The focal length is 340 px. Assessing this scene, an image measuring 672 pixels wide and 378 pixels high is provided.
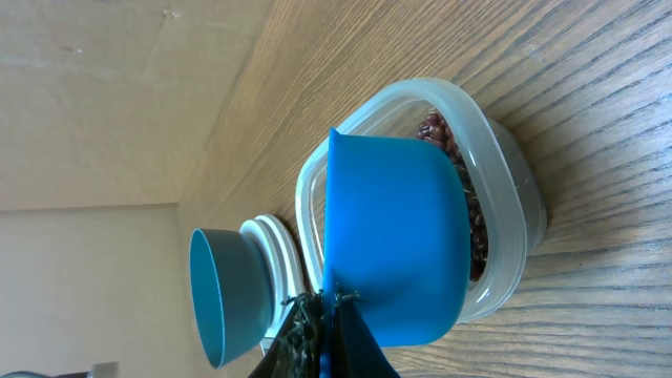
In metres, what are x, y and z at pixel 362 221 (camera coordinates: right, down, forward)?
(0.009, 0.010, 0.104)

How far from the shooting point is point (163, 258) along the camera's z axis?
113.7cm

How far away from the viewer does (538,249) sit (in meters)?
0.183

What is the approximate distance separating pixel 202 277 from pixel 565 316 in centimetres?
44.1

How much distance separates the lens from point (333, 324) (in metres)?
0.077

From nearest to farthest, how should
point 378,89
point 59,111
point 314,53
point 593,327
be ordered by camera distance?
point 593,327 → point 378,89 → point 314,53 → point 59,111

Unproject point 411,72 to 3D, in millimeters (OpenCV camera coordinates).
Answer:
(58, -85, 252)

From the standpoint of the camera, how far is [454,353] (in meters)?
0.233

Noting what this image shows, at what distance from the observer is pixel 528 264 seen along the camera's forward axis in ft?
0.616

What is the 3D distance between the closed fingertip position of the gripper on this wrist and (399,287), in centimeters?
2.1

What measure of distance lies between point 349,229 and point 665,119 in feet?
0.467

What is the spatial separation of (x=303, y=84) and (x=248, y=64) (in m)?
0.187

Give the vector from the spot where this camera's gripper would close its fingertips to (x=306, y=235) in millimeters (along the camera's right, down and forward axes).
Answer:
(-20, 1, 159)

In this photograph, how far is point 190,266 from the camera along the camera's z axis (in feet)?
1.558

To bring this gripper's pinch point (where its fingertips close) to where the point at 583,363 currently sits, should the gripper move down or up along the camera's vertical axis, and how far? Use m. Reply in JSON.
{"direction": "down", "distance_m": 0.053}

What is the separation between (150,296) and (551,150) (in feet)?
3.961

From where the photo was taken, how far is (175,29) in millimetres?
462

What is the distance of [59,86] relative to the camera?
0.514m

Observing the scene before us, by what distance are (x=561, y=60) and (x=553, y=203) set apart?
0.072 metres

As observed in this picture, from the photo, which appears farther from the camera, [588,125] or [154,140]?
[154,140]

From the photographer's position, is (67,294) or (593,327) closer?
(593,327)

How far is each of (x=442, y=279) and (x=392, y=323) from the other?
20 millimetres

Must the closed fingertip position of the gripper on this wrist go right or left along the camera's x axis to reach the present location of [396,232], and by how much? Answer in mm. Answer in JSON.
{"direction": "right", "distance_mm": 19}

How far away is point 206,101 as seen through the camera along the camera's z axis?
0.636 meters

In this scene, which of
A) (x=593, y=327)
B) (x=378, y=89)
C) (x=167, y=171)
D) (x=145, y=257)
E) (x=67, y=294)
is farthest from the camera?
(x=145, y=257)

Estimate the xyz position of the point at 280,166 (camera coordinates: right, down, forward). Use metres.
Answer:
(-0.069, -0.028, 0.449)

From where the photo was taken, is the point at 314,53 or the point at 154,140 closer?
the point at 314,53
